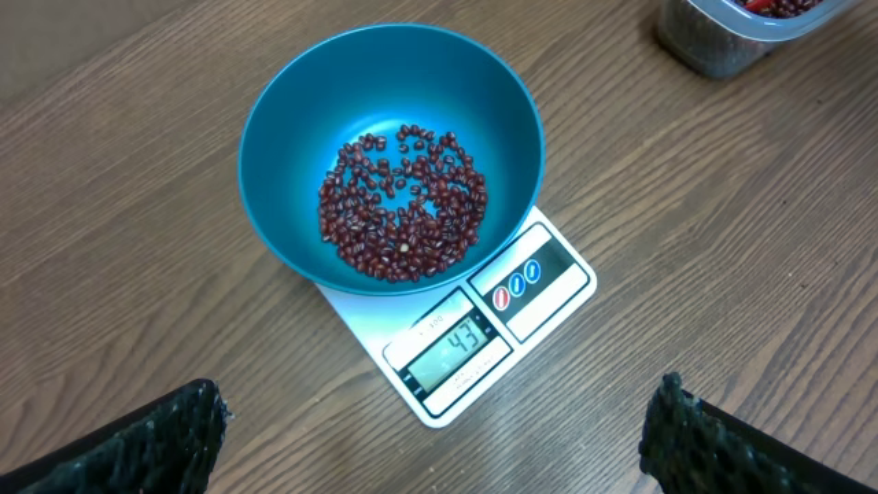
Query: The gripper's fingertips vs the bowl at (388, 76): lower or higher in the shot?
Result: The gripper's fingertips are lower in the shot.
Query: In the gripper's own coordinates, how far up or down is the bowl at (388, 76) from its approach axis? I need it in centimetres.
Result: You'd move 4.5 centimetres up.
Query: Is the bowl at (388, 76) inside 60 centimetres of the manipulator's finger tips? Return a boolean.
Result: true
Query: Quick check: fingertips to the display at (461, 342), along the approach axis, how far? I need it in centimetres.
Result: About 16.5 centimetres, forward only.
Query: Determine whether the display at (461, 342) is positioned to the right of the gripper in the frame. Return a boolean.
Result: true
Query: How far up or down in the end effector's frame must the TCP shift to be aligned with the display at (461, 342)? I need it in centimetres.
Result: Go 11.2 centimetres down.
